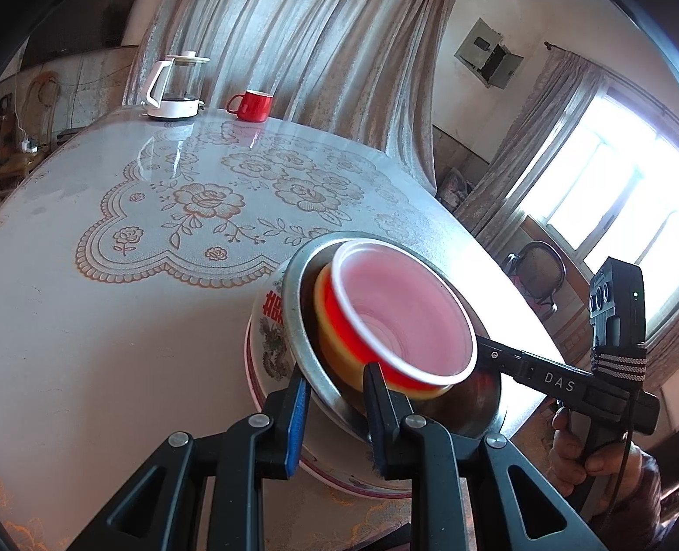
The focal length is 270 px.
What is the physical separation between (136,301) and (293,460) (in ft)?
0.57

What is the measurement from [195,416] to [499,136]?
3.18 m

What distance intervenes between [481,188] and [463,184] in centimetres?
26.6

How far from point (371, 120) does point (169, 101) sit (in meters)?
1.56

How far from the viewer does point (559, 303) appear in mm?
1662

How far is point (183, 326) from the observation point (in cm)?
16.7

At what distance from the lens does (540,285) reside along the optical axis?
1.73 metres

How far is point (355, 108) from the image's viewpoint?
5.377 ft

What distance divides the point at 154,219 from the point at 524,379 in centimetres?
34.6

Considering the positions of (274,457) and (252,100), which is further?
(252,100)

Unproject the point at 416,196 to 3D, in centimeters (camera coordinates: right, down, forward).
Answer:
(20.2, -21.3, 67.2)

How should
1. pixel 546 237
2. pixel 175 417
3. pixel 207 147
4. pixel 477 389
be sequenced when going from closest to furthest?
pixel 175 417 < pixel 477 389 < pixel 207 147 < pixel 546 237

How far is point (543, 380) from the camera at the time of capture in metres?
0.11

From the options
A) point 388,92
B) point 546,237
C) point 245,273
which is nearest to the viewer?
point 245,273

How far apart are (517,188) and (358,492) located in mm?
2651

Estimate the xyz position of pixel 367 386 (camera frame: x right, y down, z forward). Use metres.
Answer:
(0.011, 0.042, 0.097)

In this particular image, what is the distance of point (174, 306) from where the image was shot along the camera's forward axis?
17.4cm

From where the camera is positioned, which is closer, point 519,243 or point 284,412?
point 284,412

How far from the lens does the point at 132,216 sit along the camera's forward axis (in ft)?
0.71

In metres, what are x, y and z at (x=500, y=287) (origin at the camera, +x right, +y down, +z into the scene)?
(0.343, 0.020, 0.497)

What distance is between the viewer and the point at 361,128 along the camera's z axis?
1691 millimetres

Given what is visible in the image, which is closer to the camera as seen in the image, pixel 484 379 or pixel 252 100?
pixel 484 379

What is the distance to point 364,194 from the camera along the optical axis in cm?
50.8
